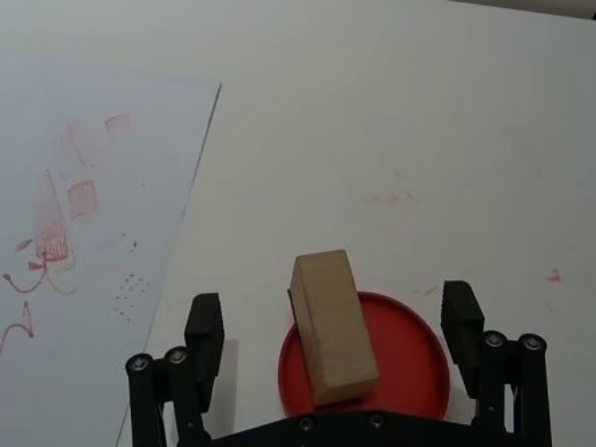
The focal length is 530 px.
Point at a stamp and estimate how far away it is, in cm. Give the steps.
Pixel: (332, 326)
Edge pixels: (314, 253), (349, 400)
Size in pixels = √((349 − 314)² + (400 − 253)²) = 151 px
True size ≈ 5.5 cm
Depth = focal length × true size / size in pixels = 530 × 5.5 / 151 = 19.3 cm
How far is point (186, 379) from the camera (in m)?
0.142
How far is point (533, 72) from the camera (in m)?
0.314
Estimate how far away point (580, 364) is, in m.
0.222
